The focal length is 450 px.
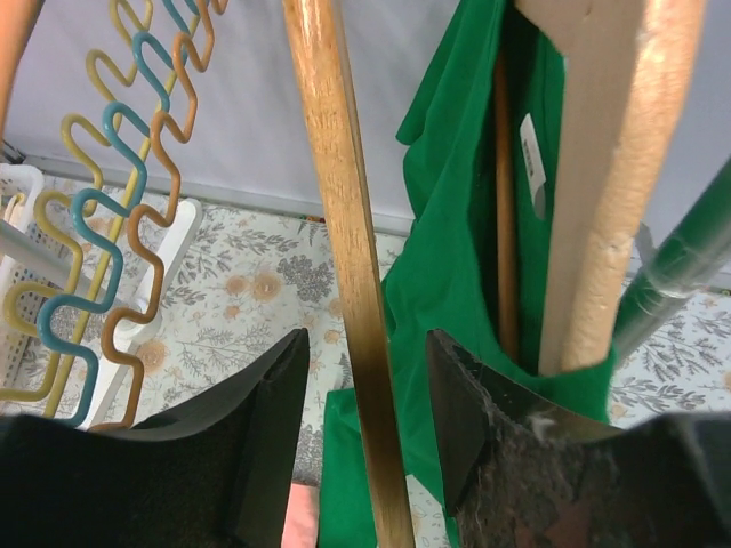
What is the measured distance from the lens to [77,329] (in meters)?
0.20

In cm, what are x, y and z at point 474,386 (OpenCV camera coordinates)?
(2.2, 2.3, 9.5)

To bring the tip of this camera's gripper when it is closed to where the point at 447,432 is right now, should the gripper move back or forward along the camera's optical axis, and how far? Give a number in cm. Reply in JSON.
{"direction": "back", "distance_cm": 3.7}

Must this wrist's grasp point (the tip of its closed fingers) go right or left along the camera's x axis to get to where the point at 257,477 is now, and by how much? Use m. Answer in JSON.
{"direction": "left", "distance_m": 0.021}

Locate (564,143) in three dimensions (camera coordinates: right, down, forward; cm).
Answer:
(5.1, -3.6, 11.6)

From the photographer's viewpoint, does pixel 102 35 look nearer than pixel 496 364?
No

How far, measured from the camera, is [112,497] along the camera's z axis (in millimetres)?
44

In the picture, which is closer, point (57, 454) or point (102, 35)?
point (57, 454)

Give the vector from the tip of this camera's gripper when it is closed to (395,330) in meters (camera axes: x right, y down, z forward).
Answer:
(0.030, 0.038, 0.348)

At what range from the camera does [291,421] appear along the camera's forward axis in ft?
0.39

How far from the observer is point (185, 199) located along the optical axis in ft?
2.23

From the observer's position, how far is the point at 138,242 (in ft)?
0.63

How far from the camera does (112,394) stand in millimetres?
550

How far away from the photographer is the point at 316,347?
0.56m

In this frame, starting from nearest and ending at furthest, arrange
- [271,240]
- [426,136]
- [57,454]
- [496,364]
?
[57,454]
[496,364]
[426,136]
[271,240]

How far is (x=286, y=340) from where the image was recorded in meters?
0.13

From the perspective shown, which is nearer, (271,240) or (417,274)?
(417,274)

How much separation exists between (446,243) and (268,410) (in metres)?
0.25

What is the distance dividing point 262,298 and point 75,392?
26.1 centimetres

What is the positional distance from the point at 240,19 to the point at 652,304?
1.300 ft

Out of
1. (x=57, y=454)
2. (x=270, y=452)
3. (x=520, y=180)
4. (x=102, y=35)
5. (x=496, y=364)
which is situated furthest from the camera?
(x=102, y=35)

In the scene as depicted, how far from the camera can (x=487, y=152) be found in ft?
0.79

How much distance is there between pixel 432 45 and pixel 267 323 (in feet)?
1.23

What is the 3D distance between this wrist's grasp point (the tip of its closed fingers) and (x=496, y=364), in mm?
48

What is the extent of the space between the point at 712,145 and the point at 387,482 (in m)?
0.45

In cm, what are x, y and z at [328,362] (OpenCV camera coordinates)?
(-5.0, 10.2, 54.8)

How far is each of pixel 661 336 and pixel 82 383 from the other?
0.72m
